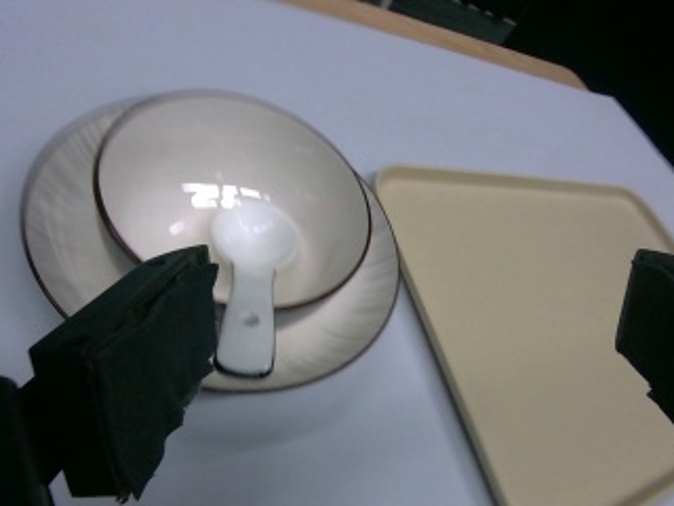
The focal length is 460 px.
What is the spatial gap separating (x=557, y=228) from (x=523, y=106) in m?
0.207

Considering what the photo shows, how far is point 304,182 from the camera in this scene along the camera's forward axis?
24.0 cm

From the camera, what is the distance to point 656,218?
1.613 feet

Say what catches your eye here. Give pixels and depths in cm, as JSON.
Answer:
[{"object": "white ceramic spoon", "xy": [249, 285], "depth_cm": 17.2}]

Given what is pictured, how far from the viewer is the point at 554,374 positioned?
303 mm

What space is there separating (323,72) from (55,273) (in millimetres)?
288

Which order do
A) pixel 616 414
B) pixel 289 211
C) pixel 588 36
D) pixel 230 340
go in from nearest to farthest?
pixel 230 340 → pixel 289 211 → pixel 616 414 → pixel 588 36

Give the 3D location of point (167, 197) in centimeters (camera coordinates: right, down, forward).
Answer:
(-7.5, -2.5, 21.0)

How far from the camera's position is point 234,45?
37.3 centimetres

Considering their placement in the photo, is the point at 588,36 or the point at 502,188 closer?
the point at 502,188

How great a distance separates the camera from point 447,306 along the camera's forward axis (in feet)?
0.979

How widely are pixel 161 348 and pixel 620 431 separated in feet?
1.090

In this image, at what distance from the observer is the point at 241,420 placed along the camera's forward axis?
0.690 feet

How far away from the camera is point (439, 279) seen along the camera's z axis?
0.310 meters

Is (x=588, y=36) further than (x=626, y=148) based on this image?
Yes

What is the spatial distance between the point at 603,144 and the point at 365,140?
1.325 ft

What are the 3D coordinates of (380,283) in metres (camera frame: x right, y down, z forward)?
(0.025, 0.017, 0.258)

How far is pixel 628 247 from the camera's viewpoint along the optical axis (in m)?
0.446
